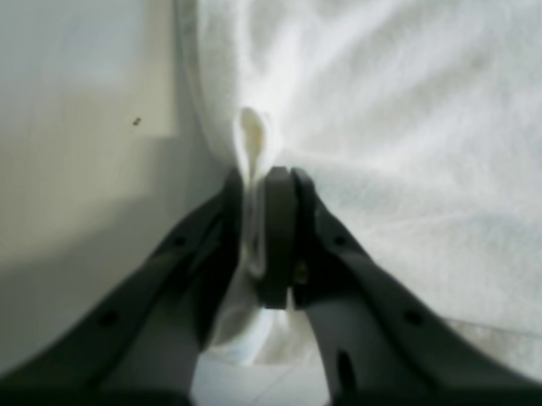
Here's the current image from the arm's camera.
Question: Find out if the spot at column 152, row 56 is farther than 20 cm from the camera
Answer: No.

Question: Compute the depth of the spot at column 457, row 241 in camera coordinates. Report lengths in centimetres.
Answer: 12.6 cm.

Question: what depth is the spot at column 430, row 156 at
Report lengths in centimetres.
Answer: 13.0 cm.

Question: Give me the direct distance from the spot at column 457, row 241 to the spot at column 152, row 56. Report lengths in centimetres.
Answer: 13.0 cm.

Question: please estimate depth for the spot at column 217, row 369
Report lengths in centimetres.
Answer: 10.5 cm.

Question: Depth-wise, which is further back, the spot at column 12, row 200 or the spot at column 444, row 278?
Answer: The spot at column 444, row 278.

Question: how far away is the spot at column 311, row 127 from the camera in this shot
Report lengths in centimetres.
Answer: 12.6 cm.

